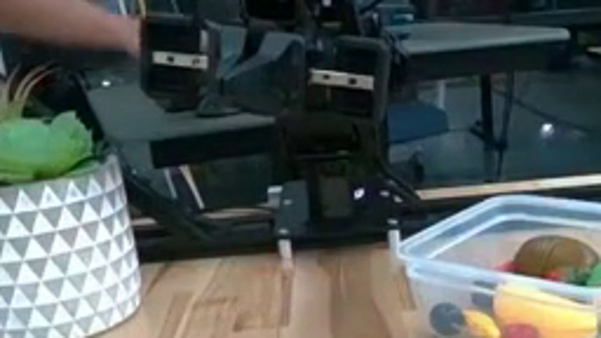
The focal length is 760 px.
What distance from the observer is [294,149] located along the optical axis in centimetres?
75.5

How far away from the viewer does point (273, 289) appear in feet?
2.169

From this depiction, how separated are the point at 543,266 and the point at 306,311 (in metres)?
0.191

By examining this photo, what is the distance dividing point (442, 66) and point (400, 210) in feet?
1.762

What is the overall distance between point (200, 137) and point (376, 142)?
47.6 cm

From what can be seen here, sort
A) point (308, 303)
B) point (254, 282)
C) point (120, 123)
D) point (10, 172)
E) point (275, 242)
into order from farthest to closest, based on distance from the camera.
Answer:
point (120, 123) → point (275, 242) → point (254, 282) → point (308, 303) → point (10, 172)

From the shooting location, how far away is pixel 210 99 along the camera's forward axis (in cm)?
61.4

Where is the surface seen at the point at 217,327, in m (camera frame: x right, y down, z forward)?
(-0.064, 0.124, 0.596)

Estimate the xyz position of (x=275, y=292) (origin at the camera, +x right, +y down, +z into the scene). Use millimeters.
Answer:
(-20, 106, 654)

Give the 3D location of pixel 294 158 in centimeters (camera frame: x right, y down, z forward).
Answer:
(-0.4, -0.9, 76.1)

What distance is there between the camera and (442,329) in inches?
20.44

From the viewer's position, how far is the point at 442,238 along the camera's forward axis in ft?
1.819

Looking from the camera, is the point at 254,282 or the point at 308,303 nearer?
the point at 308,303

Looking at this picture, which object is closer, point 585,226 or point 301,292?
point 585,226

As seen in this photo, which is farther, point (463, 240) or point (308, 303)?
point (308, 303)

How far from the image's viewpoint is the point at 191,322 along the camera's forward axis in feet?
2.008

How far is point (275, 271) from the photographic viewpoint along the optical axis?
0.707 m

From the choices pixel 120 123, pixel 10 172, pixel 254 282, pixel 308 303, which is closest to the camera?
pixel 10 172

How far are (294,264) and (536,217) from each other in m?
0.234

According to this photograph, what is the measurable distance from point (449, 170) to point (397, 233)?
9.554ft

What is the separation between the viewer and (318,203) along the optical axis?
2.495ft

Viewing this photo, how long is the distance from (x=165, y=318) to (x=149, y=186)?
0.161 metres

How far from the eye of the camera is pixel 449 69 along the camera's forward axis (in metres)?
1.248
